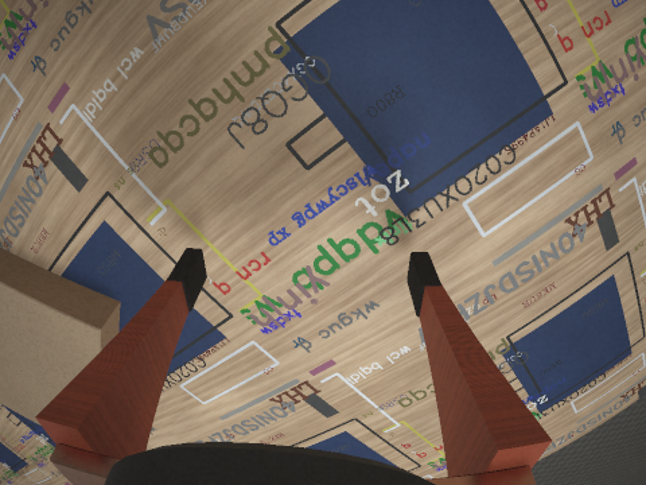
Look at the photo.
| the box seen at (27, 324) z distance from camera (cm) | 17.7 |
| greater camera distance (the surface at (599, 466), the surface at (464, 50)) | surface at (599, 466) |
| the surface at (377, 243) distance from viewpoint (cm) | 17.9 |
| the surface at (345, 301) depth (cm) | 19.4 |
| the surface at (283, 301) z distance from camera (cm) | 19.5 |
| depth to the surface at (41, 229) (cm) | 17.9 |
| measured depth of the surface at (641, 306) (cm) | 19.6 |
